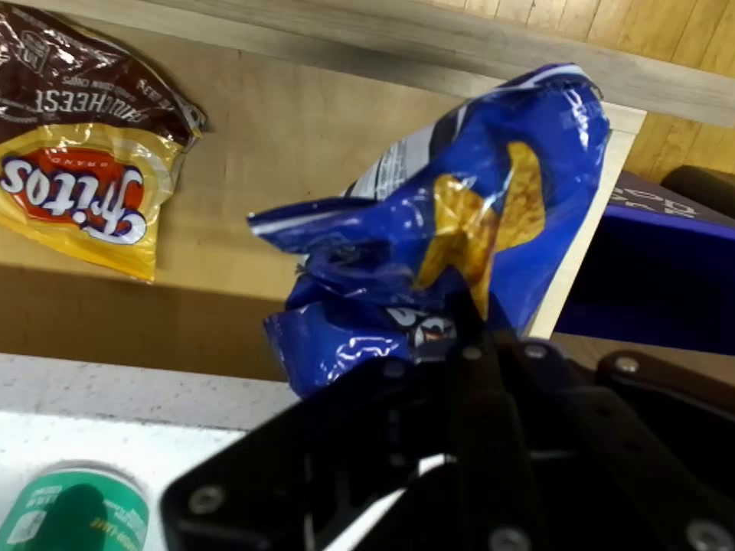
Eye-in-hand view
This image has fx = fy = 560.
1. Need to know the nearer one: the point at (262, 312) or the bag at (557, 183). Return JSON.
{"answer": "bag at (557, 183)"}
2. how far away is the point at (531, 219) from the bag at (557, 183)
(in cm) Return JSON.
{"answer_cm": 1.1}
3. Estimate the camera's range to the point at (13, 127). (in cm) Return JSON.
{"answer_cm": 29.9}
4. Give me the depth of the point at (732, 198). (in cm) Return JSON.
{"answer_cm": 90.9}
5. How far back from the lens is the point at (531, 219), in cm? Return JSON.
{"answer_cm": 14.3}
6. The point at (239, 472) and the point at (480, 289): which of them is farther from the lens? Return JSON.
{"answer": "point at (480, 289)"}
